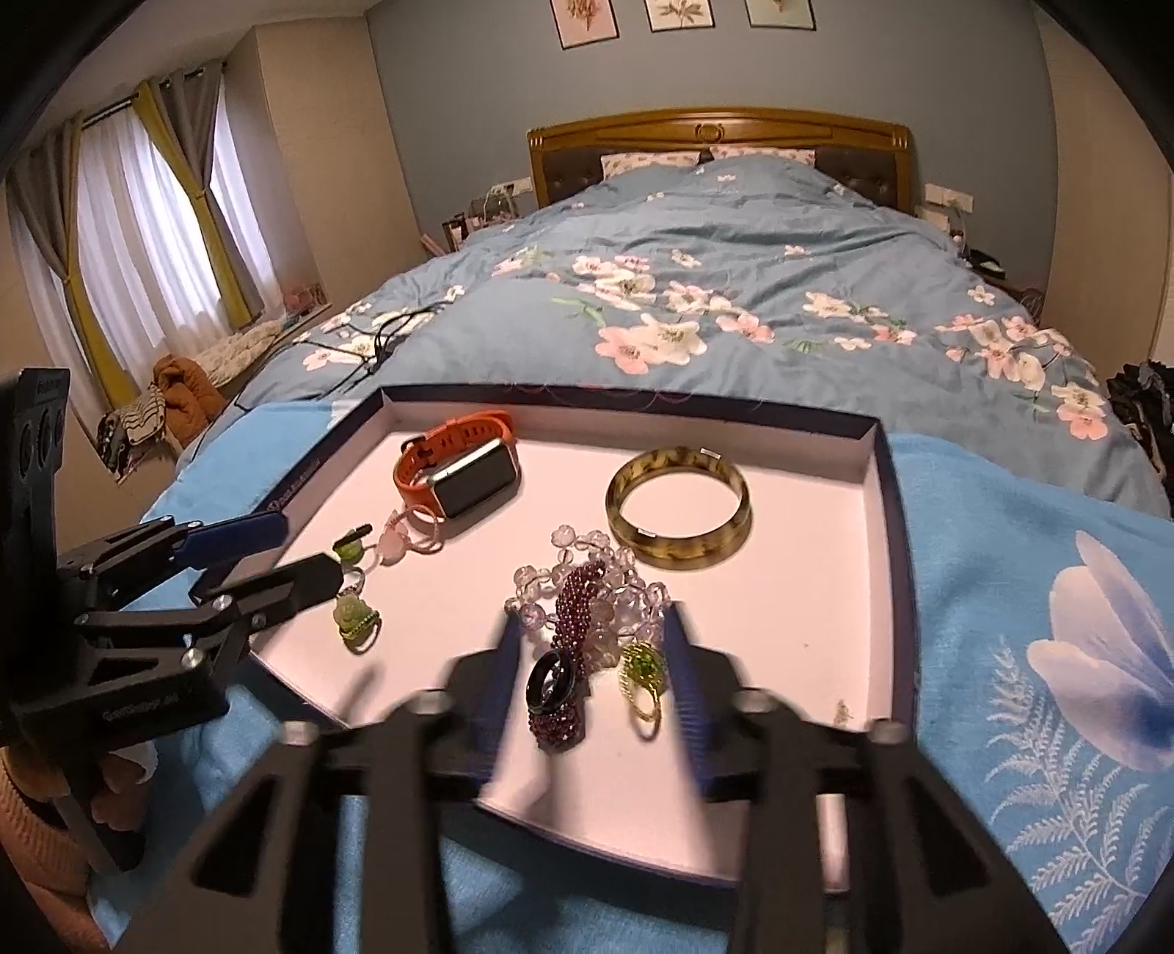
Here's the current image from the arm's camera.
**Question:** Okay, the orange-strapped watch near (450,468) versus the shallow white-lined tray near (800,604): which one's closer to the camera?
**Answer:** I'd say the shallow white-lined tray.

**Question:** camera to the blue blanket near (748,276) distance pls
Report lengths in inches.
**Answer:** That's 28.1 inches.

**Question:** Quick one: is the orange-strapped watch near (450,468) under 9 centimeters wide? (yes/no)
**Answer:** Yes

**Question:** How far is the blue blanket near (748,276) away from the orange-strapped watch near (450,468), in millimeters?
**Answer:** My estimate is 745 millimeters.

